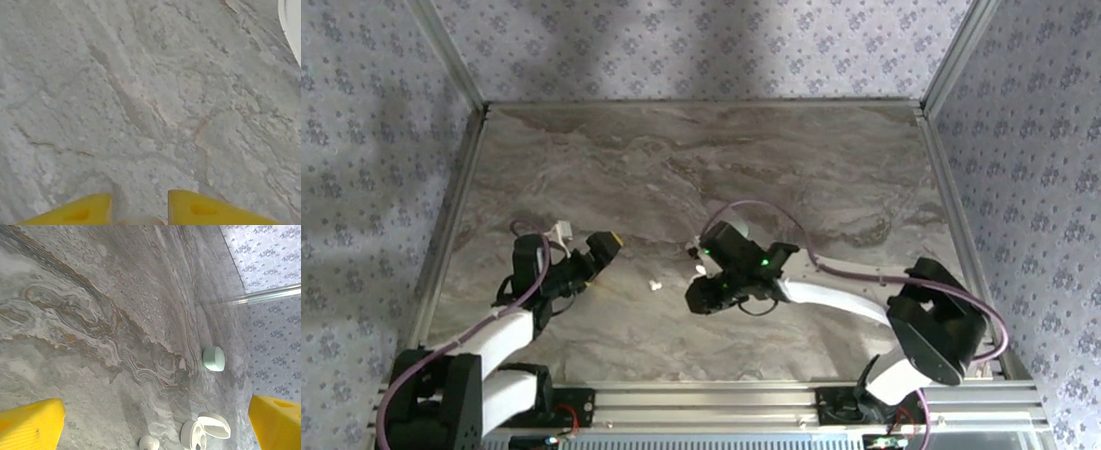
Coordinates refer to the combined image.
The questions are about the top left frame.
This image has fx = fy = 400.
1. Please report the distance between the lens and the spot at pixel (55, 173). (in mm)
Somewhere near 192 mm.
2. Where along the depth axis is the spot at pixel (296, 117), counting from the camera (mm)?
Looks like 137 mm.
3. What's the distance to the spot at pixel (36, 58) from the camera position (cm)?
18 cm or so.
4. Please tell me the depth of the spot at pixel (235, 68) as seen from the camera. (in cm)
About 14 cm.
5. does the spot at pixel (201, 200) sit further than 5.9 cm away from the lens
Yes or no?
yes
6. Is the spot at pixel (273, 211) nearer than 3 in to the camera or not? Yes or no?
no
